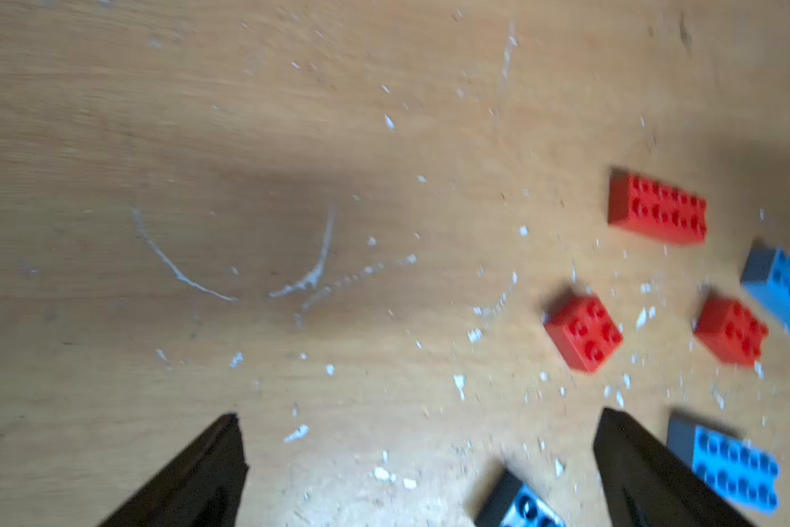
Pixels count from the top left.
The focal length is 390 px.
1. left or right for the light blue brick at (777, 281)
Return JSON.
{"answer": "right"}
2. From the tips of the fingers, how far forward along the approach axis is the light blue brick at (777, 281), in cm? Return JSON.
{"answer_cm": 15.6}
